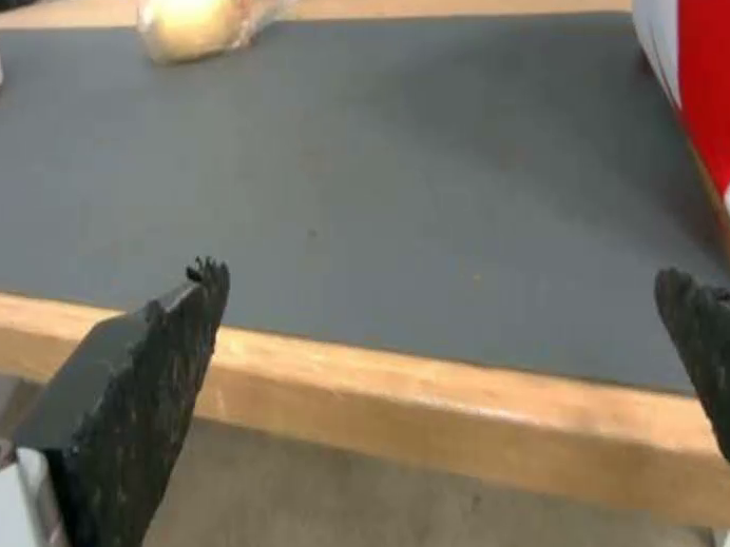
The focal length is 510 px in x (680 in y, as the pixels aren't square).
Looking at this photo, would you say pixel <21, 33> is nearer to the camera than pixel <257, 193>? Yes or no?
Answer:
no
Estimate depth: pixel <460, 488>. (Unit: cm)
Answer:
111.0 cm
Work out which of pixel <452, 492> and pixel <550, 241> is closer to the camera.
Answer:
pixel <550, 241>
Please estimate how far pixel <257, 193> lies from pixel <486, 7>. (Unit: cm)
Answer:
34.2 cm
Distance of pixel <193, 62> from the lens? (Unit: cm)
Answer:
49.4 cm
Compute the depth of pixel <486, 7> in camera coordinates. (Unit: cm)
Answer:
52.7 cm
